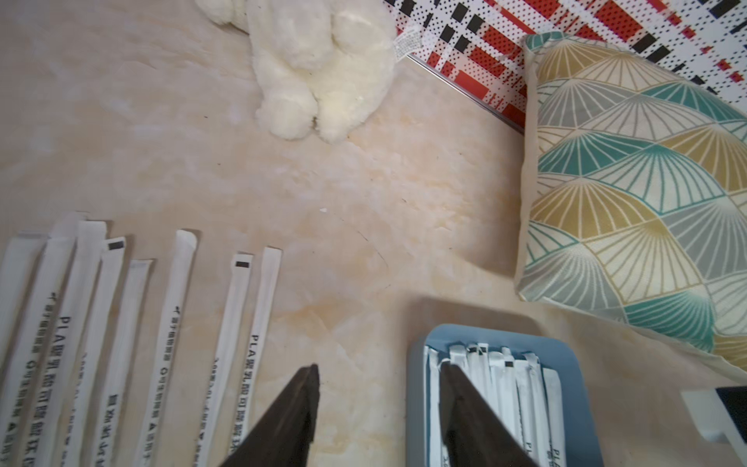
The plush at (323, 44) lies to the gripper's left.
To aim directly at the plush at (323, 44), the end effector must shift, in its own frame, up.
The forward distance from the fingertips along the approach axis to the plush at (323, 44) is 191 millimetres.
